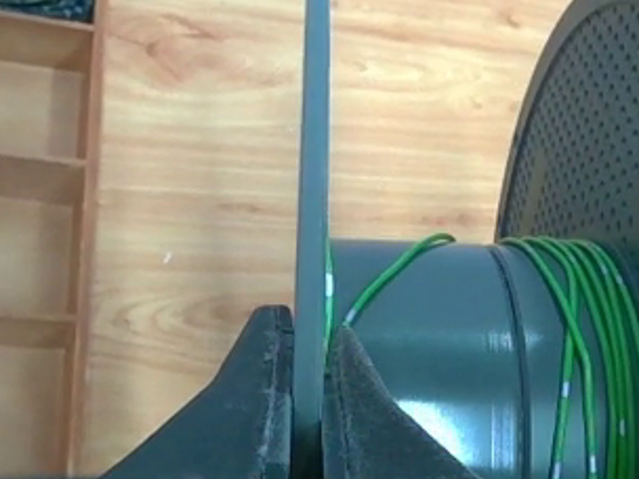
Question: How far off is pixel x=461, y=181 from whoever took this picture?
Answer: approximately 615 mm

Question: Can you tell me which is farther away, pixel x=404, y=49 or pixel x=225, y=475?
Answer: pixel x=404, y=49

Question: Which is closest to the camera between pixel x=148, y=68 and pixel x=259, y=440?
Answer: pixel x=259, y=440

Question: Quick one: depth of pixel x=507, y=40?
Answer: approximately 690 mm

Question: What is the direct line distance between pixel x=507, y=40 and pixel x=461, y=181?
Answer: approximately 143 mm

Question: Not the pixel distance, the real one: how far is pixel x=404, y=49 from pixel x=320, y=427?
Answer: approximately 571 mm

